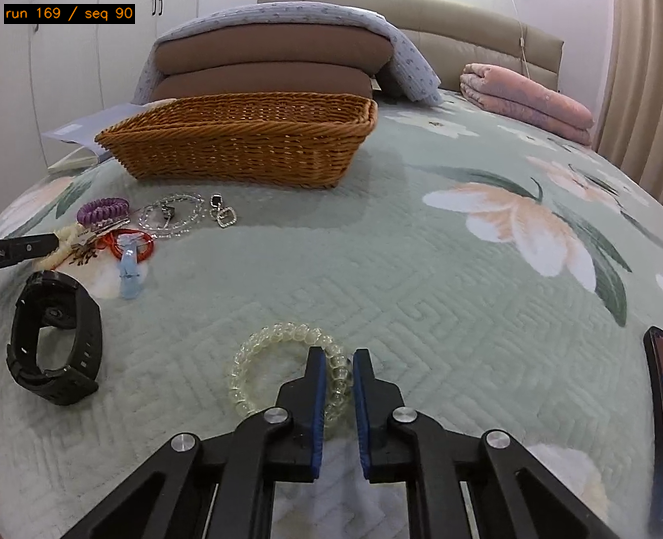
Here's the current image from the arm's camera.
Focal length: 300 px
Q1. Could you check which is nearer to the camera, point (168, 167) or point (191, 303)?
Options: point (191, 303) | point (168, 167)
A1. point (191, 303)

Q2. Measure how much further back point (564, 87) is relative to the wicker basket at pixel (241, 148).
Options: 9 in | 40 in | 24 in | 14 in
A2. 40 in

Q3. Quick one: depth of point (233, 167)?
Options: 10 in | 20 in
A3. 10 in

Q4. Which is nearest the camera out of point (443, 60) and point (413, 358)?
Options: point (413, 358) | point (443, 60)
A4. point (413, 358)

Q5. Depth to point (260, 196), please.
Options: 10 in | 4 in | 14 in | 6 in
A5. 10 in

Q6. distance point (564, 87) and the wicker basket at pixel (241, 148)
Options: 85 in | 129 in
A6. 85 in

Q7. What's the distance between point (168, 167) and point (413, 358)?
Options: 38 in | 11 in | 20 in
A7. 11 in

